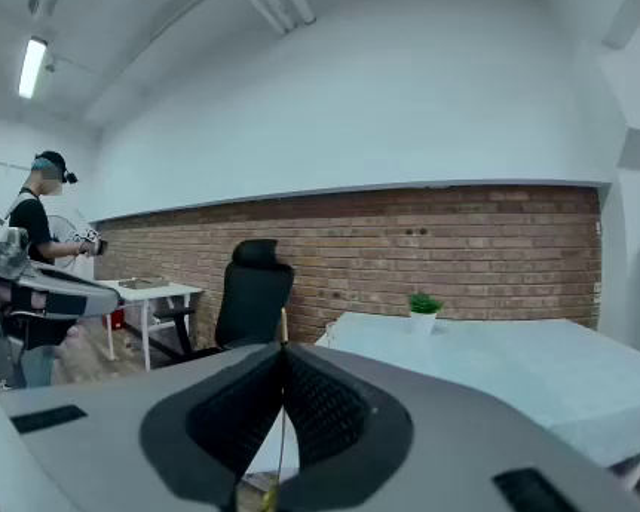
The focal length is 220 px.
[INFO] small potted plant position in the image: (423, 307)
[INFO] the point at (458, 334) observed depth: 0.871 m
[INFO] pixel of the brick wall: (455, 244)
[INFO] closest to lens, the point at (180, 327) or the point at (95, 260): the point at (180, 327)
